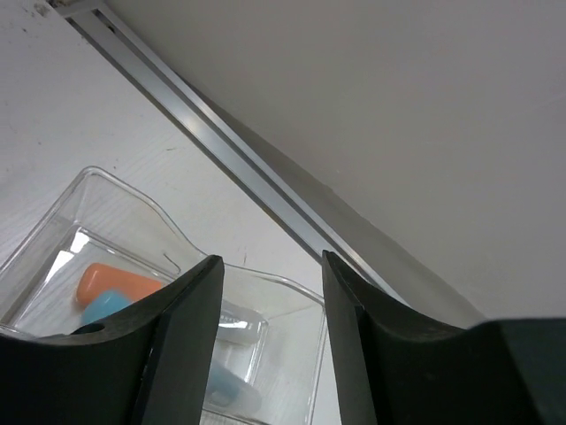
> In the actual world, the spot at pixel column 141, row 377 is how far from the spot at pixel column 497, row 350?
About 6.0 cm.
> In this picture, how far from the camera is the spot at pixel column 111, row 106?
26.0 cm or so.
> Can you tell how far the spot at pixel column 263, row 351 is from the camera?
Approximately 25.4 cm.
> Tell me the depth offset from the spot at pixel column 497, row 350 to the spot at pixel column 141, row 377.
Approximately 3.3 cm.
